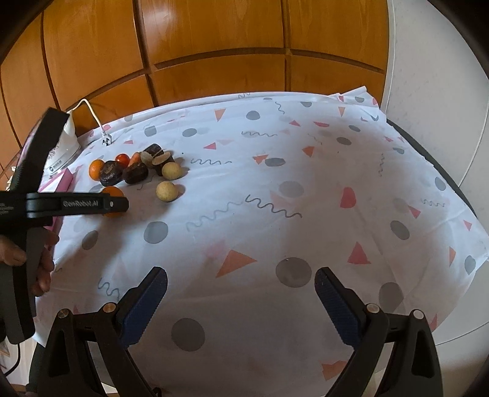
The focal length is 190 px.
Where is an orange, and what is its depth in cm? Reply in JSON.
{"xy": [94, 170], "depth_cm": 25.0}
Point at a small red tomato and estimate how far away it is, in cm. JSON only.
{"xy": [123, 159], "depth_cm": 27.8}
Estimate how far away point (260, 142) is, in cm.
30.4
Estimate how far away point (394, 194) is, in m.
0.201
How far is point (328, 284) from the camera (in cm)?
8.8
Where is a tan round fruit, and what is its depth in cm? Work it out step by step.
Pixel: (167, 192)
Endpoints: (159, 199), (174, 184)
Apparent span = √((174 - 159)² + (199 - 184)²) = 21 px
True span ≈ 2.5 cm
Distance = focal length × true span / apparent span = 190 × 2.5 / 21 = 22.6 cm
